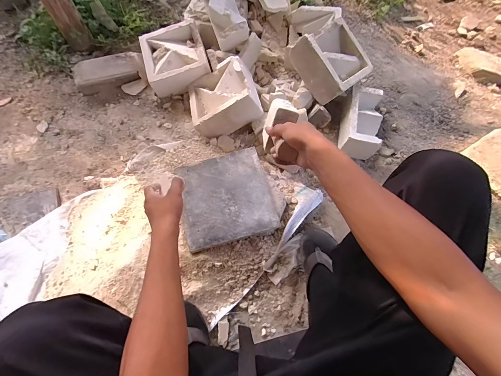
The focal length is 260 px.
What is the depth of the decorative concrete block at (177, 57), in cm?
90.0
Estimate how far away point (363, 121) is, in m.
0.78
